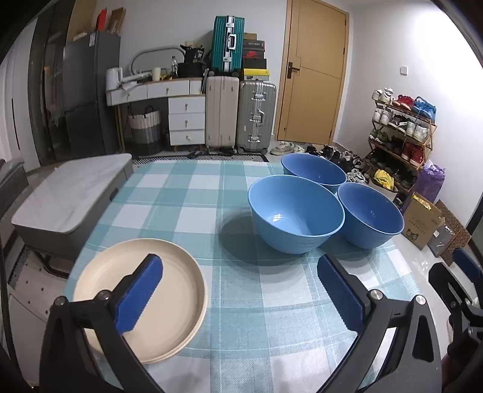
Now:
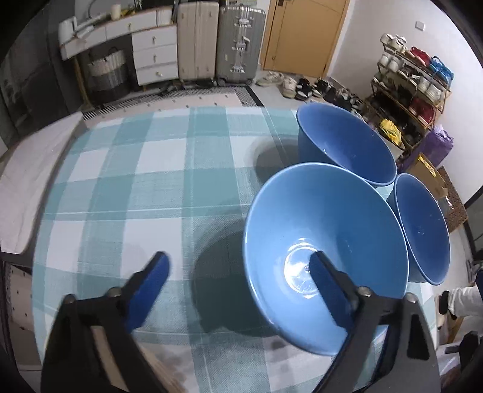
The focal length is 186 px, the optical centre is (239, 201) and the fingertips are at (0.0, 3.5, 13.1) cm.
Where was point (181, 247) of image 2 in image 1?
[215, 220]
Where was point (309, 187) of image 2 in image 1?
[284, 188]
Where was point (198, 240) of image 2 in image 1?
[225, 217]
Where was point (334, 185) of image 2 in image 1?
[299, 187]
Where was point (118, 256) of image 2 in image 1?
[175, 222]
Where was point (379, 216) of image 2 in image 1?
[326, 201]
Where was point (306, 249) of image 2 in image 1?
[283, 219]
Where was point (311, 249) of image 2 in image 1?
[286, 219]
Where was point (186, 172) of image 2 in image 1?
[219, 190]
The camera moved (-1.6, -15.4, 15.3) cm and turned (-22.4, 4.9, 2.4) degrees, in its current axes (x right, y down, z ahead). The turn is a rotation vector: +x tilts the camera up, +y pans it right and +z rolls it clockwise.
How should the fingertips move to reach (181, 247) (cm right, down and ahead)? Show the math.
In image 1: (215, 220)
Lens distortion: small
Corrected for the turn = (215, 220) rotated by (22.4, -4.9, -2.4) degrees = (196, 147)
Disparity in y = 147 − 247 = -100 px
Pixels from centre = 147 − 201 = -54 px
Depth = (focal length × move down − pixels from centre × move ahead) ÷ disparity = (186 × (-15.4) − (-54) × 15.3) ÷ (-100) = (-2864.4 − (-826.2)) ÷ (-100) = -2038.2 ÷ (-100) = 20.4 cm
Right of the camera ≈ -6.8 cm
Down from the camera ≈ 5.3 cm
From the fingertips = (right, down, depth) − fingertips = (-6.8, 5.3, 20.4) − (0.0, 3.5, 13.1) = (-6.8, 1.8, 7.3) cm
If I closed now, would that point be between the fingertips? no
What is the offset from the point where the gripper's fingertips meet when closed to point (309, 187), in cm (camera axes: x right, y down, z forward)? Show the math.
In image 1: (284, 188)
Lens distortion: small
Corrected for the turn = (284, 188) rotated by (22.4, -4.9, -2.4) degrees = (269, 108)
Disparity in y = 108 − 187 = -79 px
Pixels from centre = 108 − 201 = -93 px
Depth = (focal length × move down − pixels from centre × move ahead) ÷ disparity = (186 × (-15.4) − (-93) × 15.3) ÷ (-79) = (-2864.4 − (-1422.9)) ÷ (-79) = -1441.5 ÷ (-79) = 18.2 cm
Right of the camera ≈ 7.2 cm
Down from the camera ≈ -1.4 cm
From the fingertips = (right, down, depth) − fingertips = (7.2, -1.4, 18.2) − (0.0, 3.5, 13.1) = (7.2, -4.9, 5.1) cm
If I closed now, would that point be between the fingertips? no
